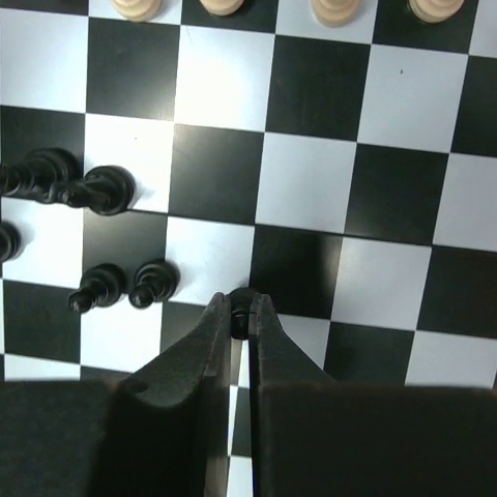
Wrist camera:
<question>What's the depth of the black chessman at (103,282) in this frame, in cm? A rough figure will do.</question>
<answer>16 cm.</answer>
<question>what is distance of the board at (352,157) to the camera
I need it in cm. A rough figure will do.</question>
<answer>15 cm from the camera.</answer>
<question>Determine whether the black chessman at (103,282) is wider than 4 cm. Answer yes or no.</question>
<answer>No</answer>
